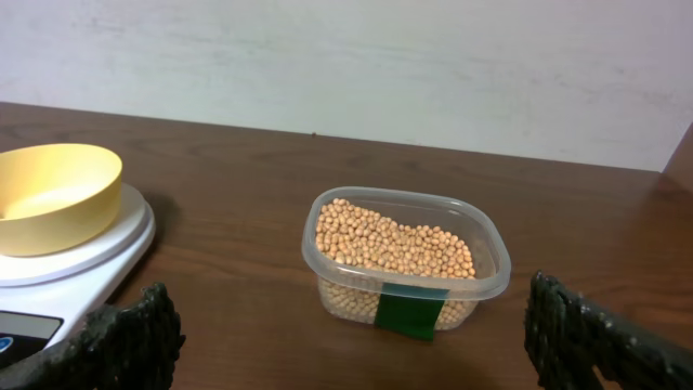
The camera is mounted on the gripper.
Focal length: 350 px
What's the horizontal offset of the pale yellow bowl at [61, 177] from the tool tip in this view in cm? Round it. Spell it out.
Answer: Left: twenty-six centimetres.
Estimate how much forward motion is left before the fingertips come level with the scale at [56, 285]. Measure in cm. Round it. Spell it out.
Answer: Fourteen centimetres.
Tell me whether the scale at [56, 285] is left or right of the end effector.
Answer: Left.
